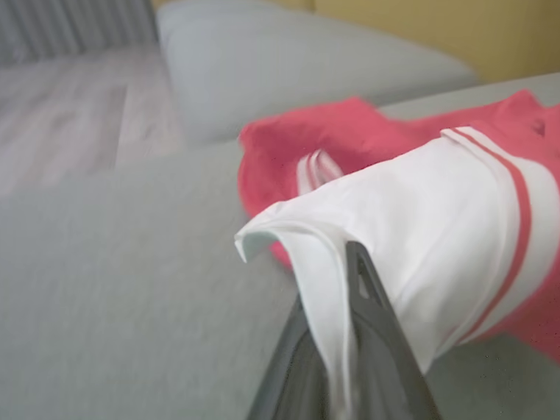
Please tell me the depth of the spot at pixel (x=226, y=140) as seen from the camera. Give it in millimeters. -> 576 mm
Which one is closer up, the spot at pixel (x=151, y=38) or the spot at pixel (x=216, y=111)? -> the spot at pixel (x=216, y=111)
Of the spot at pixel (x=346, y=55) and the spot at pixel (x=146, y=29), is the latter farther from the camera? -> yes
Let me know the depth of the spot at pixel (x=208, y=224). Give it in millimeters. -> 269 mm
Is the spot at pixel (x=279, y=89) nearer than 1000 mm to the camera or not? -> yes
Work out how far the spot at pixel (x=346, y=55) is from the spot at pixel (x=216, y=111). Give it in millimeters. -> 284 mm
